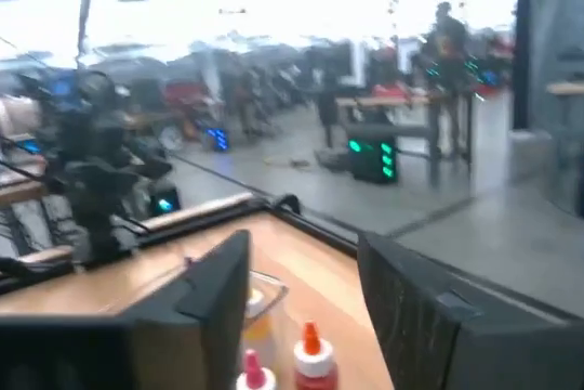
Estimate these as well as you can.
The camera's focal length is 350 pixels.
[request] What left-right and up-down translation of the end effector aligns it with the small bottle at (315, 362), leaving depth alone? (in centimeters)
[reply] right 2.3, then down 15.1
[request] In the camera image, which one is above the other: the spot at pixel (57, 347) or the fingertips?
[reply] the fingertips
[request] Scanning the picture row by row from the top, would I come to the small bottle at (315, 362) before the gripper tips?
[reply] no
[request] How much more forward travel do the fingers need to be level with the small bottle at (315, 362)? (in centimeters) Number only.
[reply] 10.0
